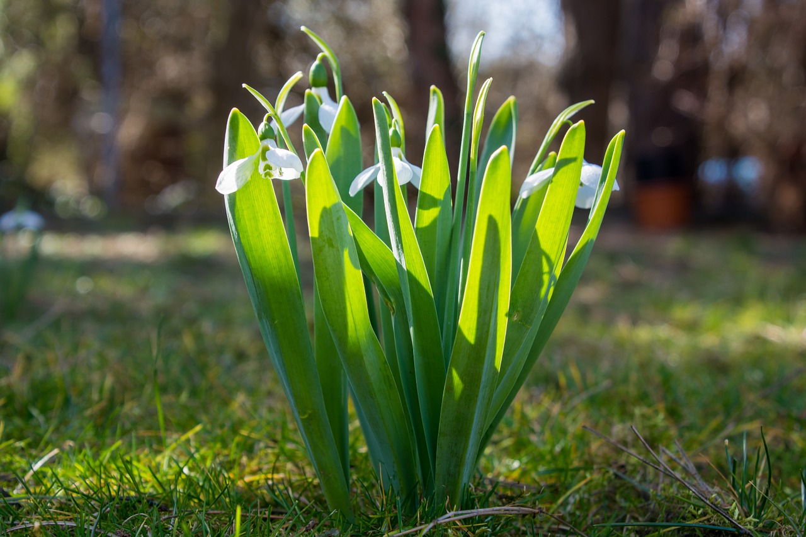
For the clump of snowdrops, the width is 144 mm.
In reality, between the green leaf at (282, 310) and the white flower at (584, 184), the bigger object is the green leaf.
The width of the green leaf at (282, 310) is 16 mm.
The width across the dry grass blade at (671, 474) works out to 2 mm.
